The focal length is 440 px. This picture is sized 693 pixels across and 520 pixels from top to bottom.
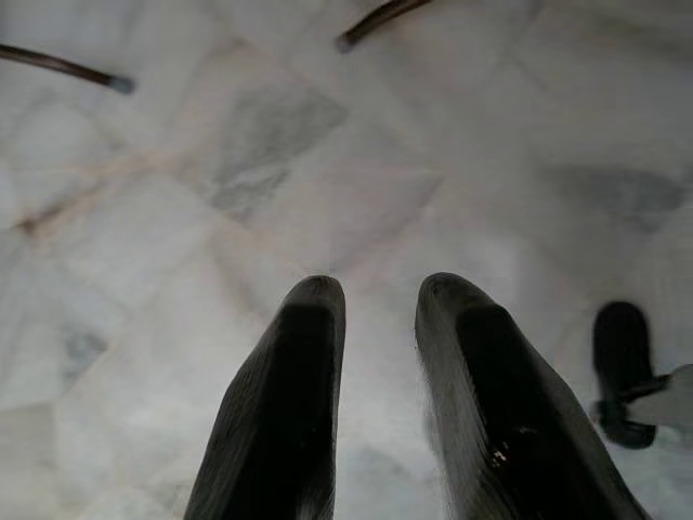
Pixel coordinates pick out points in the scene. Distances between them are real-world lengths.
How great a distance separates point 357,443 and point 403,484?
0.292ft

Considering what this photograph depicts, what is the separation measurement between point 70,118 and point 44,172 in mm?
113

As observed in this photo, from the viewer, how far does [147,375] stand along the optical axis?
2.497ft

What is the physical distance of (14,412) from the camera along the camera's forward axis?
32.02 inches

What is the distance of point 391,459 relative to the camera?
65.6 cm

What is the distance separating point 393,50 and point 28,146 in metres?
0.699

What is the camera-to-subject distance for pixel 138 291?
0.774m

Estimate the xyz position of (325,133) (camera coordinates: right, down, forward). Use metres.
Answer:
(-0.039, -0.201, 0.710)

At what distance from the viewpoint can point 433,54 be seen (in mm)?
739

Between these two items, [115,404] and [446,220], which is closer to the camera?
[446,220]

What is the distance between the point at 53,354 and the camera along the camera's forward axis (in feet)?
2.630

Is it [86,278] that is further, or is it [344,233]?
[86,278]

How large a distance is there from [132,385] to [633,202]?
866mm

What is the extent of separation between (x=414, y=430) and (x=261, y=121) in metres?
0.554

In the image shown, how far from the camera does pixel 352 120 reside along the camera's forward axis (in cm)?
70.7

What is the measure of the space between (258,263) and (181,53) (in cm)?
41.9

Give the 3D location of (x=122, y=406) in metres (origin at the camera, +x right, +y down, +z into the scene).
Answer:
(-0.400, 0.262, 0.769)

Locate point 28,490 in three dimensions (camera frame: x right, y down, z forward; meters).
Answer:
(-0.589, 0.427, 0.804)

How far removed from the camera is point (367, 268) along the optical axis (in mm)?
670

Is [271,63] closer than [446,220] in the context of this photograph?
No

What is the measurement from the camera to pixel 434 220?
0.661 m
